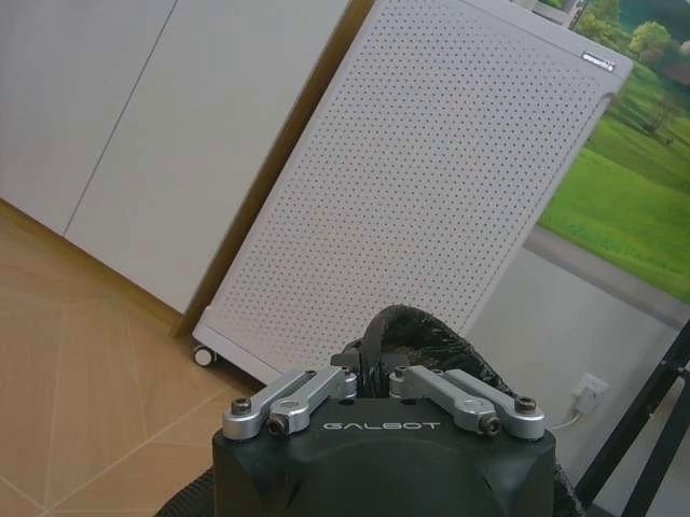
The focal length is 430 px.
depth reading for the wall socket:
1364 mm
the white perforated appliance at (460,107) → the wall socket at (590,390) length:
1024 mm
